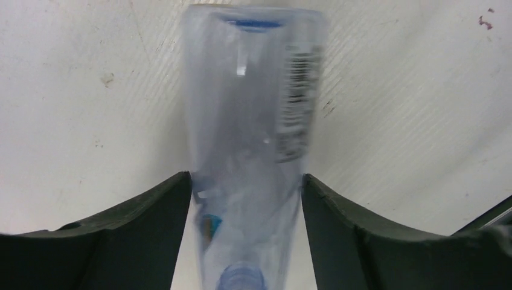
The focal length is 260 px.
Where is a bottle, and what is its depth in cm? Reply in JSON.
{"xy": [253, 48], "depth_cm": 12.0}
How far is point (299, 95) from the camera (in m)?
0.134
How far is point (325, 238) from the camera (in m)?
0.098
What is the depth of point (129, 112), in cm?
14.7
